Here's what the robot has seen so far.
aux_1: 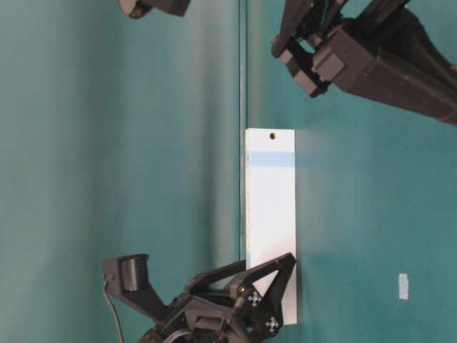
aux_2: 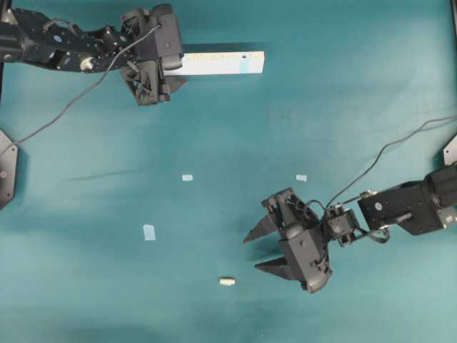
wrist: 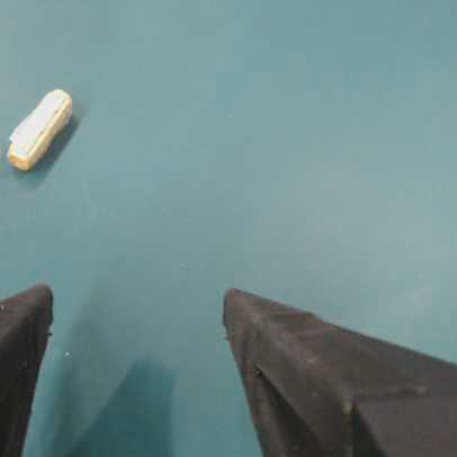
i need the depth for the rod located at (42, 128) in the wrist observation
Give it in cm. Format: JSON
{"value_cm": 18.9}

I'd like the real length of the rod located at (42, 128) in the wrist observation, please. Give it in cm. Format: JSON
{"value_cm": 2.5}

